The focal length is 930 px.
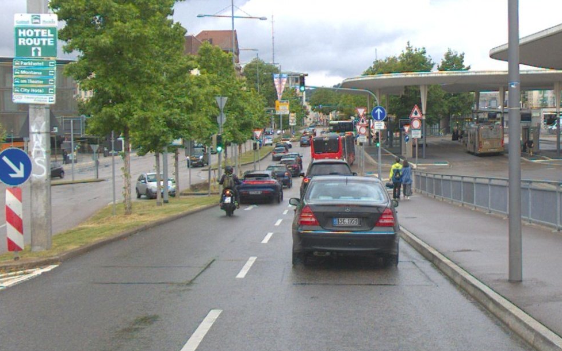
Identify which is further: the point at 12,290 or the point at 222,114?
the point at 222,114

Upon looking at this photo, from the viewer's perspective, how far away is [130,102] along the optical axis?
27.1 metres

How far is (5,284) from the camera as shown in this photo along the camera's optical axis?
12392 mm

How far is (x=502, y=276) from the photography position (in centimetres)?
1169

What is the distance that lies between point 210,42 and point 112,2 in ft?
95.5

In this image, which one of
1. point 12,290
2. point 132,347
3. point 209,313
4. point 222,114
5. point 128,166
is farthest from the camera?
point 222,114

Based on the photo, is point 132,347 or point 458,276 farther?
point 458,276

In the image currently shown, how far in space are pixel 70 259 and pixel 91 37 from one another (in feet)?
39.8

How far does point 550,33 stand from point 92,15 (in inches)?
830

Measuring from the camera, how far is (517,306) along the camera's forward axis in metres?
9.29

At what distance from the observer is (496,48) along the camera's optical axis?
169 feet

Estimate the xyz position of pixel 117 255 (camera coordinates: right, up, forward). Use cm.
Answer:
(-281, -132, 1627)

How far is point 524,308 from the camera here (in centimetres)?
917

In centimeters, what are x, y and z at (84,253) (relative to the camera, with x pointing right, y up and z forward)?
(-340, -128, 1640)

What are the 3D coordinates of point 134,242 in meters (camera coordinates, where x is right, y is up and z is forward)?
(-2.98, -1.31, 19.38)

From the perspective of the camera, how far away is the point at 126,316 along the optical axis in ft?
32.3

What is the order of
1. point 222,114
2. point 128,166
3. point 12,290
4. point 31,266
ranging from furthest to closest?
point 222,114, point 128,166, point 31,266, point 12,290

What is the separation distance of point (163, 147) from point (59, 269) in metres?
22.2

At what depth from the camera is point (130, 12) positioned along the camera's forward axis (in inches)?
1028

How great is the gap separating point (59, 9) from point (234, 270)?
14143mm

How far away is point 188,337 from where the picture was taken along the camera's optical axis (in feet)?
27.6

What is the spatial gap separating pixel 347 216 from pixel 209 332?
16.9 ft

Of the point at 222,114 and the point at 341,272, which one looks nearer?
the point at 341,272
